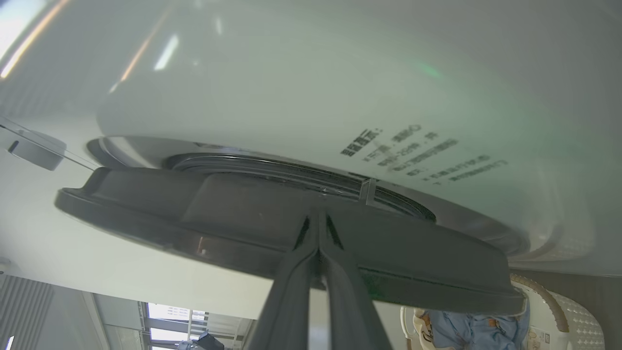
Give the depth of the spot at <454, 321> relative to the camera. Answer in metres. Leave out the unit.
0.421

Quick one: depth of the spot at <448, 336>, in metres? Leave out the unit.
0.414

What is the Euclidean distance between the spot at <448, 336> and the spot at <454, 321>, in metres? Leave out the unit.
0.027

